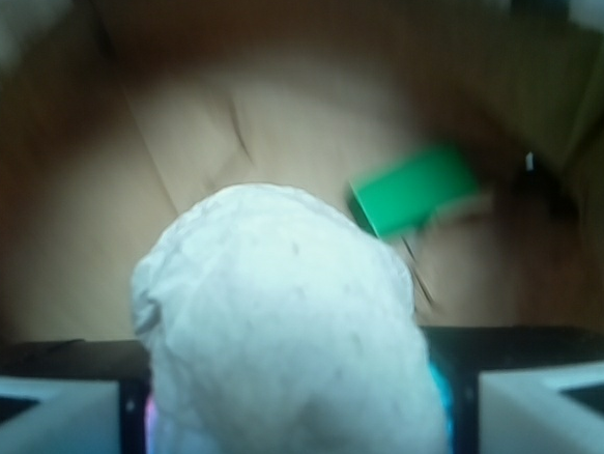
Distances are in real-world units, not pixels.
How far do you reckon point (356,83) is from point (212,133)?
8.3 cm

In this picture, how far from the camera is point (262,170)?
18.2 cm

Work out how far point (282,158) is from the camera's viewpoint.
18.5 cm

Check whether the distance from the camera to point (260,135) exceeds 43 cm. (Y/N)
N

